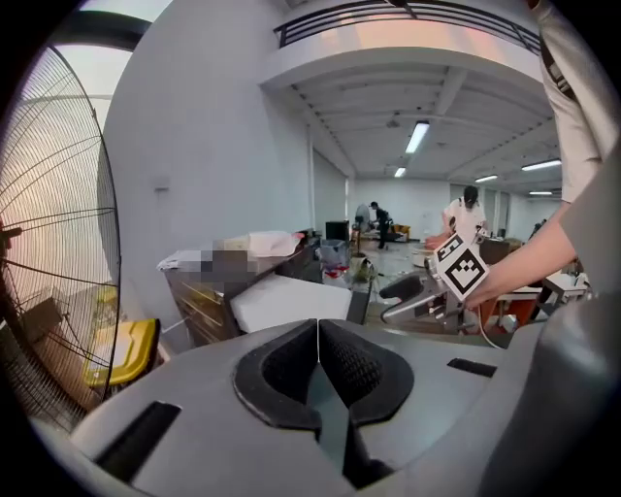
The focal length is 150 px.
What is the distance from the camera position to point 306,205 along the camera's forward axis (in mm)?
2216

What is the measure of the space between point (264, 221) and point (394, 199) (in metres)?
4.746

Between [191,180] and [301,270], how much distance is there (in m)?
0.919

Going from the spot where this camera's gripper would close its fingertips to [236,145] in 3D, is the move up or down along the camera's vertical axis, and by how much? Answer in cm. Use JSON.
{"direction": "up", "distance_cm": 90.4}

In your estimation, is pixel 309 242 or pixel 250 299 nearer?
pixel 250 299

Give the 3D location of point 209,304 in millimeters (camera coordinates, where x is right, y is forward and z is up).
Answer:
(-262, 309, -141)

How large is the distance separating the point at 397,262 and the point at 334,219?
196.4cm

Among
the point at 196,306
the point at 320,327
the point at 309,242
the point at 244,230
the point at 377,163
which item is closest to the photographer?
the point at 320,327

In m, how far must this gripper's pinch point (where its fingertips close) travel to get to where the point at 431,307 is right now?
0.206

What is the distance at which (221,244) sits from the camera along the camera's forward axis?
0.614m

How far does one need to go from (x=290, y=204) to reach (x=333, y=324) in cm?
186.9

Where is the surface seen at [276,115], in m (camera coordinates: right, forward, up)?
(-0.438, 1.317, 1.526)

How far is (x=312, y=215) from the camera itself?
2377mm

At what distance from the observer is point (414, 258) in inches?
126.52

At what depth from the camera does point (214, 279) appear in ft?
1.090

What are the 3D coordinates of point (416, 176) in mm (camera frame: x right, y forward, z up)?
(3550, 4204, 2497)

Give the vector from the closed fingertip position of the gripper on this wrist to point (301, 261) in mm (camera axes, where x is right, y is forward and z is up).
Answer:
(-58, 453, 1)

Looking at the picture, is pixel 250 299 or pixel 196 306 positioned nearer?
pixel 250 299

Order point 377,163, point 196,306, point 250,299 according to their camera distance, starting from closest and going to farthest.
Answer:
point 250,299 < point 196,306 < point 377,163

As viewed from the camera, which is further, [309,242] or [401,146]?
[401,146]

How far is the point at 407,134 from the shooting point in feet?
7.411

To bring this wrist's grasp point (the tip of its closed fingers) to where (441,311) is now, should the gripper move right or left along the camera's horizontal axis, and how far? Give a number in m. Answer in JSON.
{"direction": "right", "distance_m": 0.208}

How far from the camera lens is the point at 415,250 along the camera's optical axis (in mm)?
3269

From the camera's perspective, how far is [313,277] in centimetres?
69.1

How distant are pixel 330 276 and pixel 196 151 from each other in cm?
145.9

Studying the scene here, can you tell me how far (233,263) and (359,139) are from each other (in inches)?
142.36

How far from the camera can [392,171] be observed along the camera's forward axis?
161.45 inches
